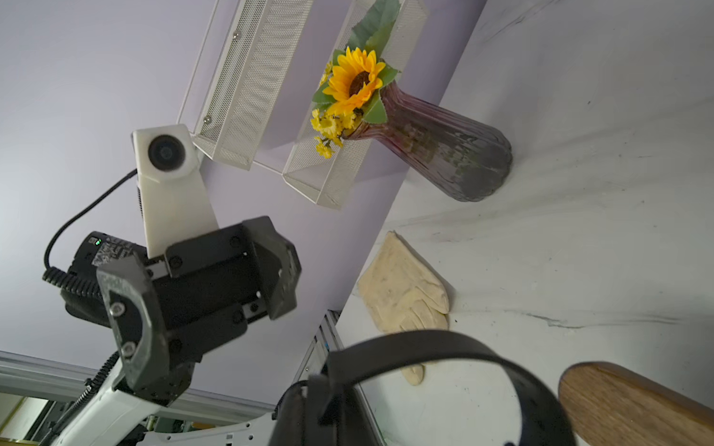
> Estimate depth: the point at <319, 262>. Use cm. Return JSON.
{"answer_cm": 71.6}
> Estimate depth: the point at <391, 354>. Use cm. Return JSON.
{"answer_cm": 8.7}
> Estimate depth: the point at <264, 161>. Use cm. Return JSON.
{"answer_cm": 60.6}
> Estimate depth: the point at <155, 39>. Use cm. Return JSON.
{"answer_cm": 48.6}
